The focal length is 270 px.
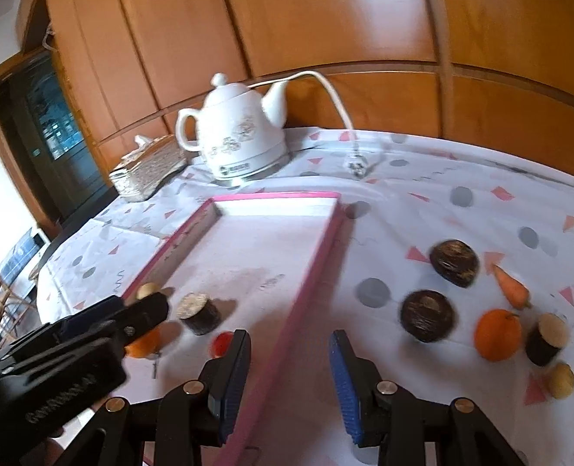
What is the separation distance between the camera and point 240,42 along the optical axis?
1.527 ft

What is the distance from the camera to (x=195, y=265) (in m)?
0.298

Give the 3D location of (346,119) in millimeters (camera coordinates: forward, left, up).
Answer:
(345, -82, 161)

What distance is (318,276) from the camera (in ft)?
0.768

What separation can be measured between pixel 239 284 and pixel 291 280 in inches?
2.10

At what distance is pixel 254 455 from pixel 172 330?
0.143 metres

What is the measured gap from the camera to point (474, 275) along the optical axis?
0.622 feet

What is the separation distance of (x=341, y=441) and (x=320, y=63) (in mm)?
532

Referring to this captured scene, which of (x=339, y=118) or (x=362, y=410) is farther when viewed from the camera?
(x=339, y=118)

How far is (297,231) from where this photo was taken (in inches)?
11.77

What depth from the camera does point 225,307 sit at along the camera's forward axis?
235mm

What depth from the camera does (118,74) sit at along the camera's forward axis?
69.4 cm

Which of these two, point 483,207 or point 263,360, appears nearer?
point 263,360

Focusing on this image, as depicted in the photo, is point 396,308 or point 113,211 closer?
point 396,308

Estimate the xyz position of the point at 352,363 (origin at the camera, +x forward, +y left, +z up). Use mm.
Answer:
(88, -24, -47)

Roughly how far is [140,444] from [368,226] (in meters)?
0.270

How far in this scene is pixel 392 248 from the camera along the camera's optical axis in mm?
247

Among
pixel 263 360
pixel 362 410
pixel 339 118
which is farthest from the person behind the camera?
pixel 339 118

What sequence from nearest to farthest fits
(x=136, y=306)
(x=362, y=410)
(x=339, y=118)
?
1. (x=362, y=410)
2. (x=136, y=306)
3. (x=339, y=118)

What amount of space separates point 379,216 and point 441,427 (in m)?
0.248

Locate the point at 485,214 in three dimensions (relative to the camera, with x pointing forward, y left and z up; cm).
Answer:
(25.6, -23.7, 3.0)

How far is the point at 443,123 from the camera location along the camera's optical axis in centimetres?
37.5

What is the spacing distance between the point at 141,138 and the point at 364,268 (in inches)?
24.12
